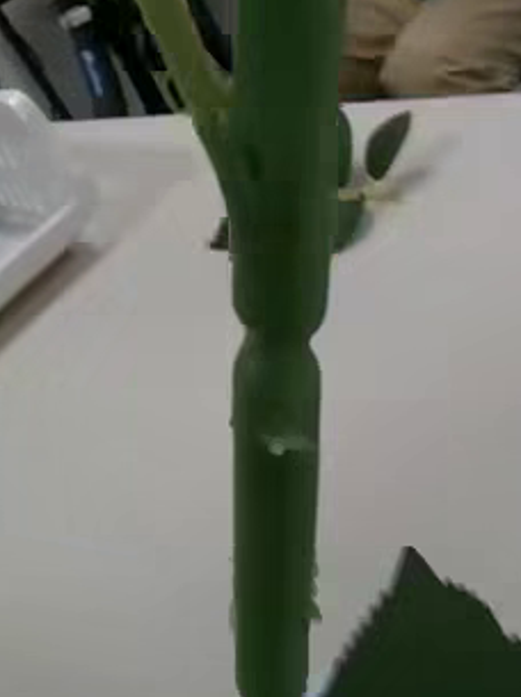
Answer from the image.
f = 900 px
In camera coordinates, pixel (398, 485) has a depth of 369 mm.
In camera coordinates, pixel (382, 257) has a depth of 499 mm.
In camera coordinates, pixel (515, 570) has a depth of 314 mm.
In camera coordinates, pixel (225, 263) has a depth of 579 mm.
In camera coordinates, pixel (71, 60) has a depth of 2413 mm.
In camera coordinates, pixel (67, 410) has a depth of 540 mm.
